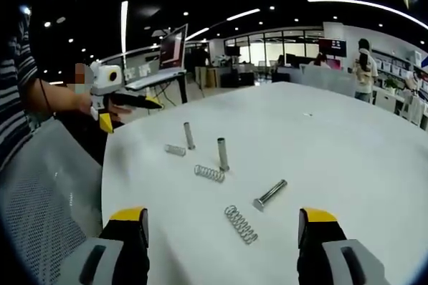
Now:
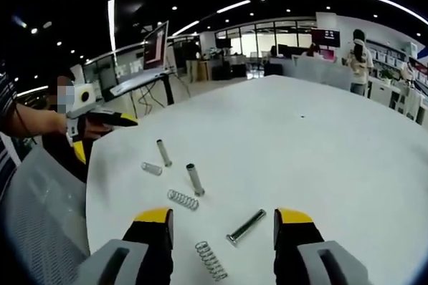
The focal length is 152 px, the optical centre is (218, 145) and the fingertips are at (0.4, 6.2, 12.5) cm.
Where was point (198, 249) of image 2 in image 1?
[228, 213]
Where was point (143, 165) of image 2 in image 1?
[166, 147]
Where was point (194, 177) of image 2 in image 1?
[222, 152]
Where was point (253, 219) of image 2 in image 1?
[277, 186]
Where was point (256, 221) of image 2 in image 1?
[279, 188]
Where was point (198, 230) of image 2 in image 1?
[225, 198]
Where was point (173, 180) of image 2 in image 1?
[198, 160]
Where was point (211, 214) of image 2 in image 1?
[237, 184]
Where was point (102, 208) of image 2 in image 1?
[121, 184]
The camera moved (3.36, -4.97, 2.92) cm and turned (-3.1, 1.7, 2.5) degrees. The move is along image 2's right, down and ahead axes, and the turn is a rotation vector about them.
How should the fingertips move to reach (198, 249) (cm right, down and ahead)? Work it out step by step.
Same point in image 1: (228, 213)
Lens distortion: too large to triangulate
Estimated depth ≈ 15.1 cm
Right of the camera ≈ -2.3 cm
Down from the camera ≈ 12.6 cm
Offset = (right, down, depth) − fingertips = (-2.3, 12.6, 15.1) − (0.4, 6.2, 12.5) = (-2.7, 6.4, 2.6) cm
Would the fingertips close on that exact spot? no
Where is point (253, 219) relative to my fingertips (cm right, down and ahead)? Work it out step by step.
Same point in image 1: (277, 186)
Lens distortion: too large to triangulate
Estimated depth ≈ 17.0 cm
Right of the camera ≈ 4.4 cm
Down from the camera ≈ 9.4 cm
Offset = (right, down, depth) − fingertips = (4.4, 9.4, 17.0) − (0.4, 6.2, 12.5) = (4.0, 3.2, 4.5) cm
Would the fingertips close on that exact spot? no
